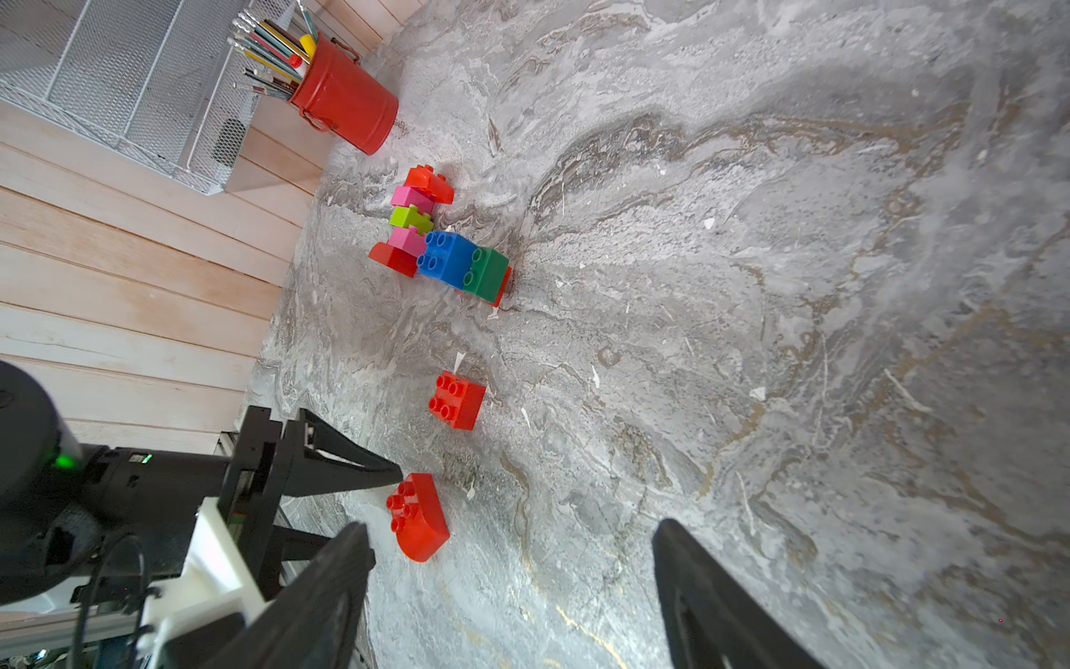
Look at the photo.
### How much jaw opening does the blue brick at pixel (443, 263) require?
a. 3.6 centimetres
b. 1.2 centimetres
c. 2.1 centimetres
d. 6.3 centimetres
a

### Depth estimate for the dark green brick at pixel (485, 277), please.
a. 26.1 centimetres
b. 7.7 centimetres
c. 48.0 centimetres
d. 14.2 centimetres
a

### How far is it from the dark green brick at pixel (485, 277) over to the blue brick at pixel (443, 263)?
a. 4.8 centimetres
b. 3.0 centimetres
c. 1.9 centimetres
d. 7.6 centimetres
b

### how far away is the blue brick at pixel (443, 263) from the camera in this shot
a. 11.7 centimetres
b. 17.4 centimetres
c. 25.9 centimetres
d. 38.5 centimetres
c

